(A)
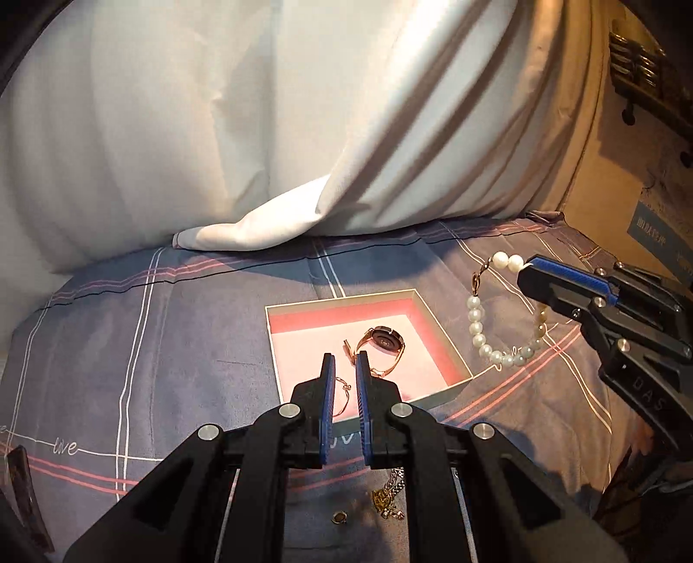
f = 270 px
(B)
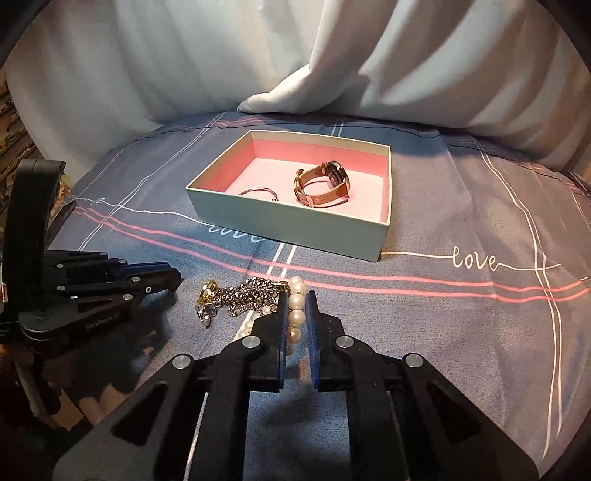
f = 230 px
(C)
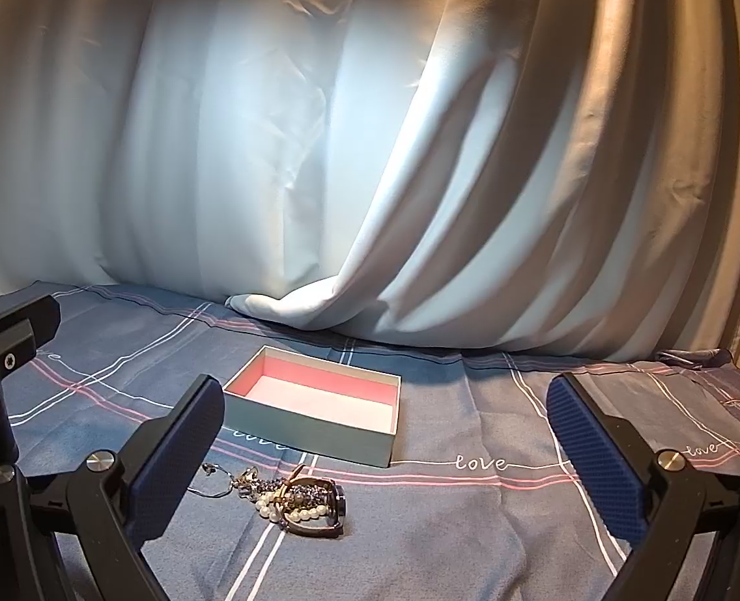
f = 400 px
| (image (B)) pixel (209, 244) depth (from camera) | 8.8 inches |
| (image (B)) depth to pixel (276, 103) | 14.4 inches |
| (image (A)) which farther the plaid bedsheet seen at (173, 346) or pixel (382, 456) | the plaid bedsheet seen at (173, 346) |
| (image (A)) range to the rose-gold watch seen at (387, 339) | 12.3 inches |
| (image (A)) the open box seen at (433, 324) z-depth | 12.7 inches |
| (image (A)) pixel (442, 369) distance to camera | 12.2 inches |
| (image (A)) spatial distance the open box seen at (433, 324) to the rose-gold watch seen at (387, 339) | 2.5 inches |
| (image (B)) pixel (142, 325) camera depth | 6.3 inches |
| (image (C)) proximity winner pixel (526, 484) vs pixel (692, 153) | pixel (526, 484) |
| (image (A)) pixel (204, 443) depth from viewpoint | 2.4 inches |
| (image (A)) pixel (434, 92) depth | 9.8 inches |
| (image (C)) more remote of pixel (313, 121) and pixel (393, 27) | pixel (313, 121) |
